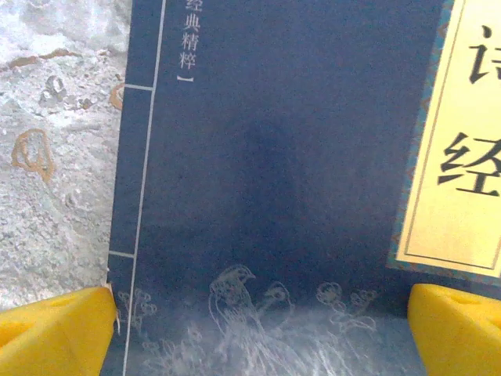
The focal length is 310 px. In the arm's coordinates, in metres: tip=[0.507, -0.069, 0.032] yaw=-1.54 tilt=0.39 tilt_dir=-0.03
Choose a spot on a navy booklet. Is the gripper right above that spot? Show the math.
Navy booklet: pixel (274, 115)
Where the gripper would land: (258, 300)
Offset right in the picture ≈ 0.005 m
Offset up in the picture ≈ 0.056 m
Picture right, in the arm's axes = (cos(yaw), sin(yaw)) = (cos(-1.54), sin(-1.54)) = (0.031, -1.000)
Picture up, in the arm's axes = (-sin(yaw), cos(yaw)) = (1.000, 0.031)
Move = offset right * picture right + offset up * picture up = 0.005 * (0.031, -1.000) + 0.056 * (1.000, 0.031) = (0.056, -0.003) m
Target = tip + move = (0.507, -0.069) + (0.056, -0.003) = (0.563, -0.072) m
Length of the move = sqrt(0.056^2 + (-0.003)^2) = 0.056 m
Lined up (within 0.02 m)? 0.056 >= 0.02, so no
